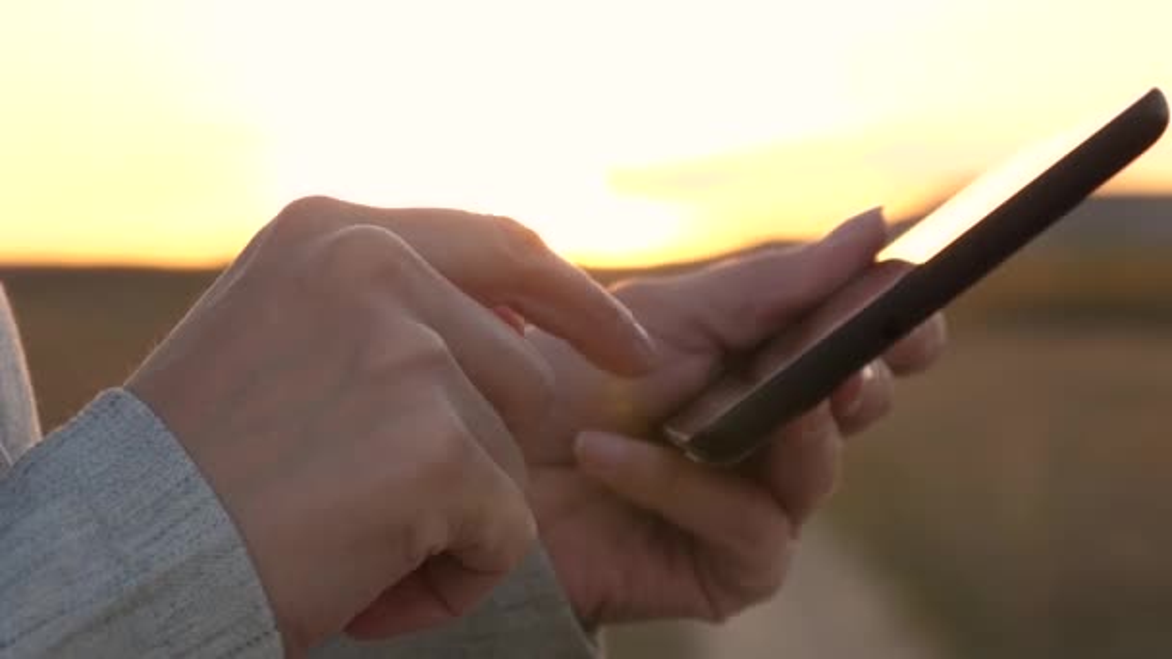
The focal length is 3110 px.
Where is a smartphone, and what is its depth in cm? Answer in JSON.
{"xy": [910, 286], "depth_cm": 73.2}
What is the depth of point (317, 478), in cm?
61.3
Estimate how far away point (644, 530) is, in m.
0.94
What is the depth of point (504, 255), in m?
0.67
